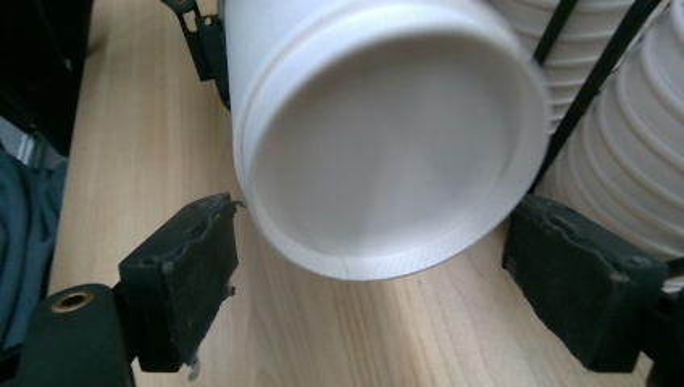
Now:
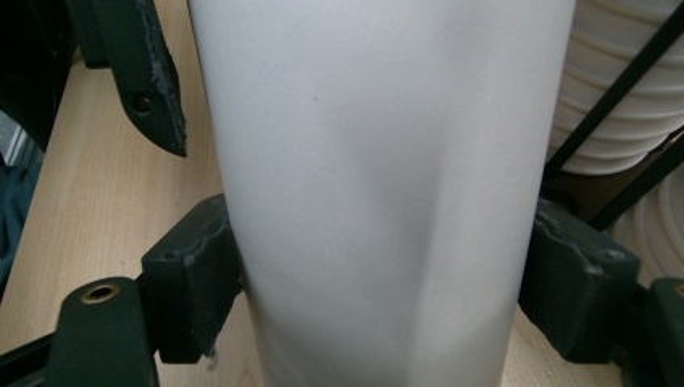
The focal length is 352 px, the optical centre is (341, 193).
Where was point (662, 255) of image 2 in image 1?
[571, 193]
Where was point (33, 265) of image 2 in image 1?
[72, 243]
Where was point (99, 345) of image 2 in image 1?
on the gripper
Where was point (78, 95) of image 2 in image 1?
[92, 99]
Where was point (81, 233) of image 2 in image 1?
[109, 215]
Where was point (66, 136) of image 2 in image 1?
[86, 135]
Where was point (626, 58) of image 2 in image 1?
[539, 39]
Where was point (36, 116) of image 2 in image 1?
[53, 121]
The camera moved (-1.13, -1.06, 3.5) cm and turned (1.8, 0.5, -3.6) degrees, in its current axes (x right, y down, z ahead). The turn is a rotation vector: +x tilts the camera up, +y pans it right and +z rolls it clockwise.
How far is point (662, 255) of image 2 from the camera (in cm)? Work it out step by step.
In image 1: (571, 193)
Lens distortion: small
Without the rotation = (571, 193) rotated by (-1.8, -0.5, 3.6) degrees = (566, 218)
Disparity in x = 566 − 662 = -96 px
Pixels from centre = 566 − 341 = 225 px
Depth = (focal length × move right − pixels from centre × move ahead) / disparity = (352 × (-1.13) − 225 × 3.5) / (-96) = (-397.76 − 787.5) / (-96) = -1185.26 / (-96) = 12.3 cm
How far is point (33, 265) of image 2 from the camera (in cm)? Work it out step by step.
In image 1: (72, 243)
Lens distortion: small
Without the rotation = (72, 243) rotated by (-1.8, -0.5, 3.6) degrees = (63, 237)
Disparity in x = 63 − 33 = 30 px
Pixels from centre = 63 − 341 = -278 px
Depth = (focal length × move right − pixels from centre × move ahead) / disparity = (352 × (-1.13) − (-278) × 3.5) / 30 = (-397.76 − (-973)) / 30 = 575.24 / 30 = 19.2 cm
